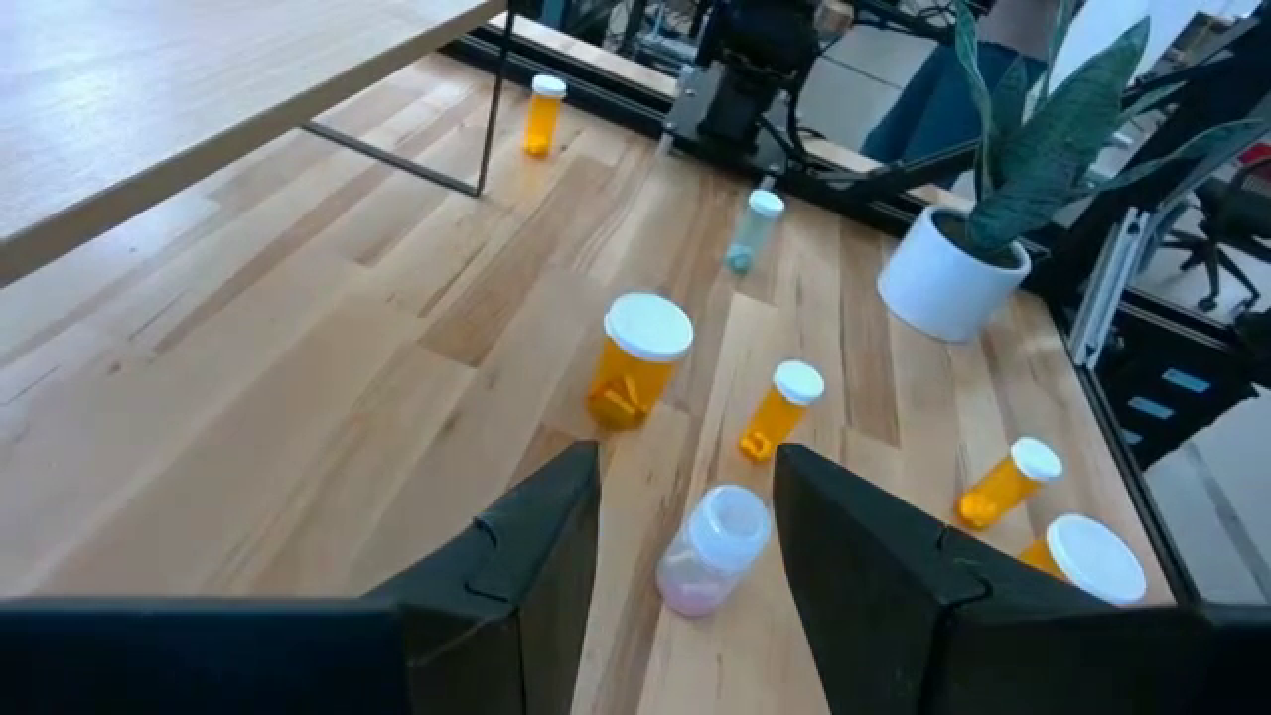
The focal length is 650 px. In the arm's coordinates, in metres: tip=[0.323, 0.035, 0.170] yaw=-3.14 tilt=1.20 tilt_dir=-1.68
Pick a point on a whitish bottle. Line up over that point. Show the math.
Whitish bottle: at (713, 551)
Spot straight below the gripper: below the image
Error right in the image ≈ 0.060 m
Error up in the image ≈ 0.076 m
Image right, in the arm's axes = (cos(yaw), sin(yaw)) = (cos(-3.14), sin(-3.14)) = (-1.000, -0.002)
Image up, in the arm's axes = (-sin(yaw), cos(yaw)) = (0.002, -1.000)
Move = error right · image right + error up · image up = 0.060 · (-1.000, -0.002) + 0.076 · (0.002, -1.000) = (-0.060, -0.076) m
Target = tip + move = (0.323, 0.035) + (-0.060, -0.076) = (0.263, -0.041) m
Distance to move = √((-0.060)² + (-0.076)²) = 0.097 m
Lined up before moving (within 0.02 m)? 0.097 ≥ 0.02, so no
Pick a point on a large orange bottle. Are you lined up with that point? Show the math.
Large orange bottle: at (640, 358)
Spot straight below the gripper: below the image
Error right in the image ≈ 0.025 m
Error up in the image ≈ 0.173 m
Image right, in the arm's axes = (cos(yaw), sin(yaw)) = (cos(-3.14), sin(-3.14)) = (-1.000, -0.002)
Image up, in the arm's axes = (-sin(yaw), cos(yaw)) = (0.002, -1.000)
Move = error right · image right + error up · image up = 0.025 · (-1.000, -0.002) + 0.173 · (0.002, -1.000) = (-0.025, -0.173) m
Target = tip + move = (0.323, 0.035) + (-0.025, -0.173) = (0.298, -0.138) m
Distance to move = √((-0.025)² + (-0.173)²) = 0.175 m
Lined up (within 0.02 m)? 0.175 ≥ 0.02, so no
